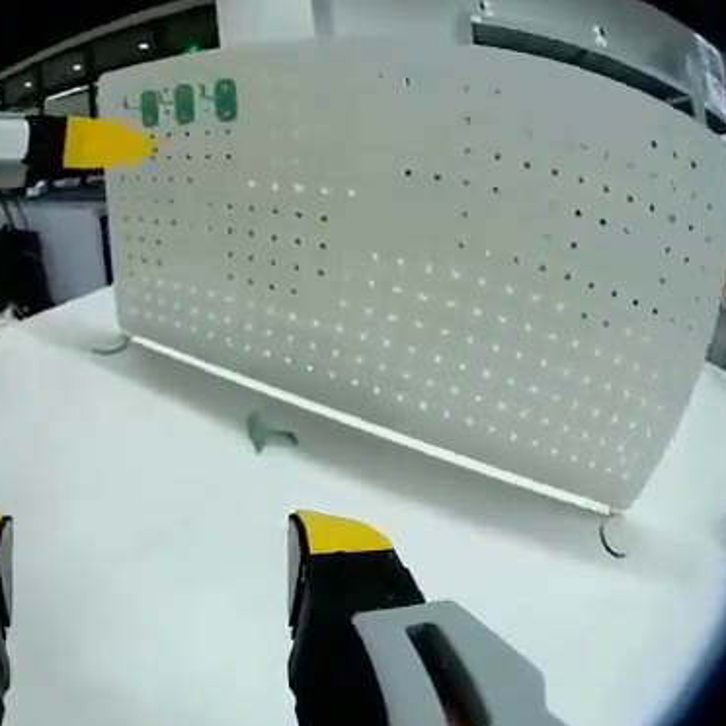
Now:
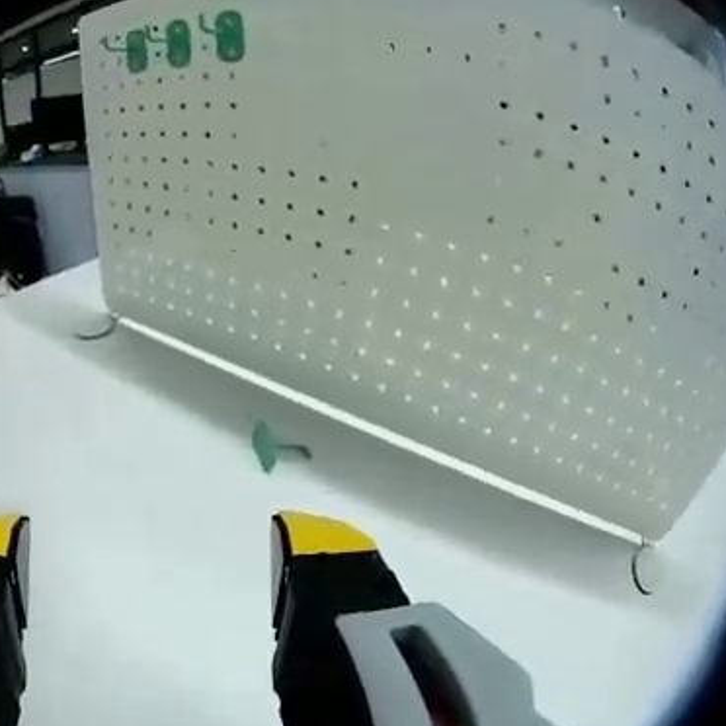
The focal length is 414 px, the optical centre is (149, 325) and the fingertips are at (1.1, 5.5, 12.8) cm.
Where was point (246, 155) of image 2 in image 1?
[240, 197]
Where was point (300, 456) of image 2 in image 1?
[289, 441]
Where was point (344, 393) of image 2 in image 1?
[344, 396]
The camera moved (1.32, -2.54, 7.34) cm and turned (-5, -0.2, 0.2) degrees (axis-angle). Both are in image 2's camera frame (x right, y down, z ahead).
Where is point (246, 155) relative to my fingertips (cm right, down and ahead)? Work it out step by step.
Same point in image 1: (240, 197)
Lens distortion: too large to triangulate
Depth by eye ≈ 30.3 cm
Right of the camera ≈ 7.8 cm
Down from the camera ≈ -13.6 cm
Offset = (right, down, depth) − fingertips = (7.8, -13.6, 30.3) − (1.1, 5.5, 12.8) = (6.7, -19.1, 17.5) cm
Is that point where the fingertips would close? no
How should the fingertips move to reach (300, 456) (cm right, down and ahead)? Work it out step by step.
Same point in image 1: (289, 441)
Lens distortion: significant, but it mostly cancels in the depth
Without the rotation = (289, 441) rotated by (5, 0.2, -0.2) degrees = (288, 403)
Disparity in y = 403 − 456 = -53 px
Pixels from centre = 403 − 325 = 78 px
Depth = (focal length × move down − pixels from centre × move ahead) ÷ disparity = (414 × (-2.54) − 78 × 7.34) ÷ (-53) = (-1051.56 − 572.52) ÷ (-53) = -1624.08 ÷ (-53) = 30.6 cm
Right of the camera ≈ 12.2 cm
Down from the camera ≈ 10.5 cm
Offset = (right, down, depth) − fingertips = (12.2, 10.5, 30.6) − (1.1, 5.5, 12.8) = (11.1, 5.0, 17.8) cm
Is that point where the fingertips would close? no
